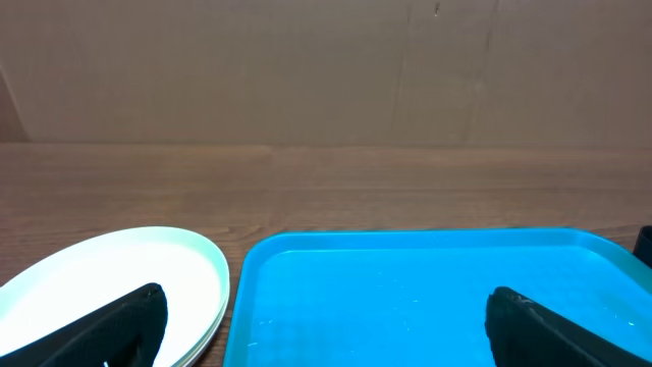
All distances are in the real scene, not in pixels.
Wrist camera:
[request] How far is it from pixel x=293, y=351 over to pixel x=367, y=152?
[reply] 0.394 metres
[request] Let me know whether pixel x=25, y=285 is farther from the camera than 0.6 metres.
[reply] No.
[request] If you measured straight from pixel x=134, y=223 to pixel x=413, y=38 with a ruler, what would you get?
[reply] ~0.487 metres
